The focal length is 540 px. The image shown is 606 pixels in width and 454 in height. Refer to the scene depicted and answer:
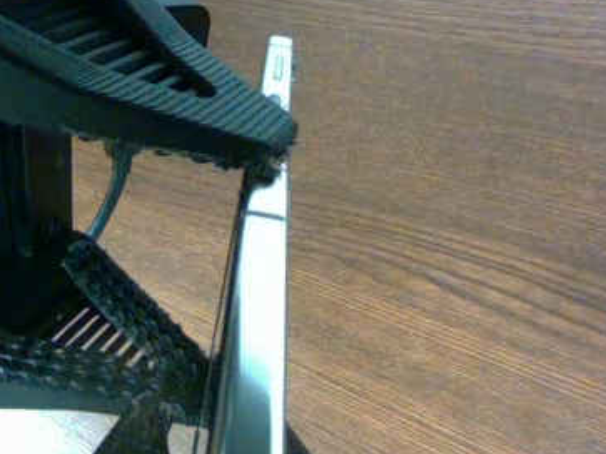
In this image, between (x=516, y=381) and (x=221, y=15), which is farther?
(x=221, y=15)

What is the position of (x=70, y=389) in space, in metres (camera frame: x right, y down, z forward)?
(-0.058, 0.041, 0.128)

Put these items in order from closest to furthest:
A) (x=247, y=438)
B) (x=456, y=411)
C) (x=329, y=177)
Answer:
(x=247, y=438) < (x=456, y=411) < (x=329, y=177)

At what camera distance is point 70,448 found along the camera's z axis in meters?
0.33

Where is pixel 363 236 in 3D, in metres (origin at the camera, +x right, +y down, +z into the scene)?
(0.035, 0.005, 0.342)

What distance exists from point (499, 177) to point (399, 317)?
102 mm

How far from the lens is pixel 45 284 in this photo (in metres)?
0.15

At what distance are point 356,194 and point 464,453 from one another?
6.14 inches

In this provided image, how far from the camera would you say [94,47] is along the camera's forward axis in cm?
10.1

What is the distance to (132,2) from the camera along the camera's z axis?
0.345 feet

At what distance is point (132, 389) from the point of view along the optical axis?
0.428ft

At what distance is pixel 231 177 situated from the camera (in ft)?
1.24

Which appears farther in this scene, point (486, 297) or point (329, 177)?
point (329, 177)

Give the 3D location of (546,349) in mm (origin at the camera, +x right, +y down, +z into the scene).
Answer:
(121, 62, 300)

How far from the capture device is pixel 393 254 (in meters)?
0.33

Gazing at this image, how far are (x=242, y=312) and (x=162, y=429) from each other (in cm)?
2.7

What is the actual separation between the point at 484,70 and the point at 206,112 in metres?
0.32

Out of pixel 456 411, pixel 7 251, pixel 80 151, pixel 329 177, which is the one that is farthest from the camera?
pixel 80 151

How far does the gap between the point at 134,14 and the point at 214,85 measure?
0.03 metres

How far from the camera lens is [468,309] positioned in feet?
1.03

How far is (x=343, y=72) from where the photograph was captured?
0.39 metres

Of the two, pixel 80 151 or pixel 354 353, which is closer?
pixel 354 353

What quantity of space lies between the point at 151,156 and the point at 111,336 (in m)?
0.27
